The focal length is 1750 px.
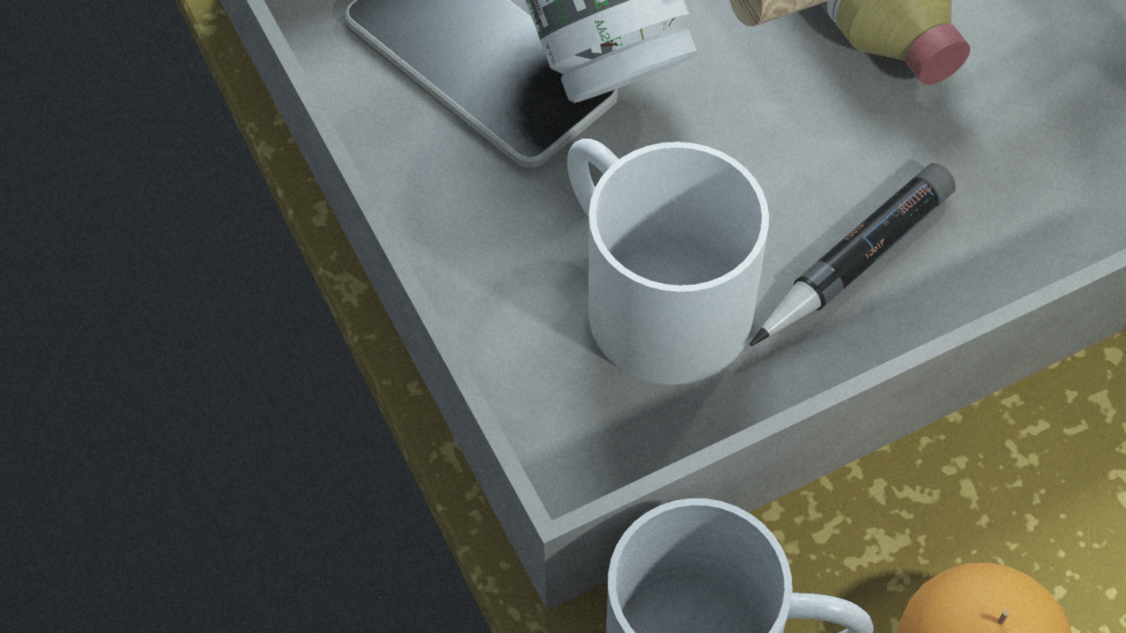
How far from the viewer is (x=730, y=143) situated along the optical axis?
2.943 ft

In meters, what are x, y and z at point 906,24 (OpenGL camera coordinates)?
(0.172, 0.147, -0.878)

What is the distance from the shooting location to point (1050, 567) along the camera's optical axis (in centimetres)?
78.1

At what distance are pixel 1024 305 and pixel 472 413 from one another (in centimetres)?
24.5

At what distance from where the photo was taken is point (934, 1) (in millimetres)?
879

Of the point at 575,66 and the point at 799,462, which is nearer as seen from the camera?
the point at 799,462

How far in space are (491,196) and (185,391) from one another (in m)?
1.052

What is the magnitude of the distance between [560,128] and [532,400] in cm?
15.3

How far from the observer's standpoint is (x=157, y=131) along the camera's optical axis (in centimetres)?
203.2

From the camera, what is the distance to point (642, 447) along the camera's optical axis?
31.88 inches

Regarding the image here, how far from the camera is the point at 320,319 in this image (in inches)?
74.87

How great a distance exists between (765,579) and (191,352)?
4.113 feet

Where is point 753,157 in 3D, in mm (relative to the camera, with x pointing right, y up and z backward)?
(97, 81, -892)

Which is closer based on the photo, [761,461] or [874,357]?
[761,461]

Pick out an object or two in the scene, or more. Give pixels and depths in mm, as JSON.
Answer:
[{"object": "mug", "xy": [670, 241], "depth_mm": 859}, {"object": "marker", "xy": [861, 248], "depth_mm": 842}]

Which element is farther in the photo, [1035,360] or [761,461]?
[1035,360]

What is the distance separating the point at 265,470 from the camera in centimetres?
181.0

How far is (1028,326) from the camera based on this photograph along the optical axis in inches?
30.54
